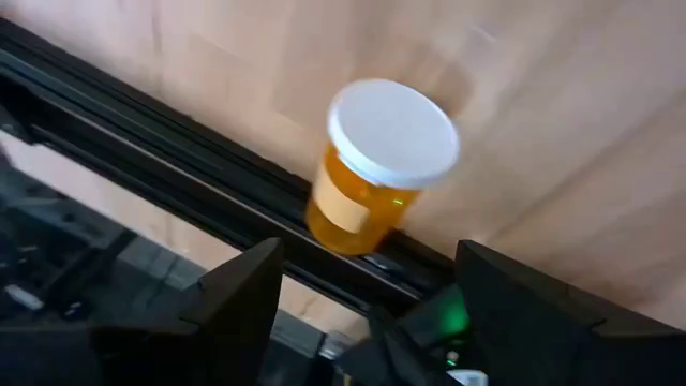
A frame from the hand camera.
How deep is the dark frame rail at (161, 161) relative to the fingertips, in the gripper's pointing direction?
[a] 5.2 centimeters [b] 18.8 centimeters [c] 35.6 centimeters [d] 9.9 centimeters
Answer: d
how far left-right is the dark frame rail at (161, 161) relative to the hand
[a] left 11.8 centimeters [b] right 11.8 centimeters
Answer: a
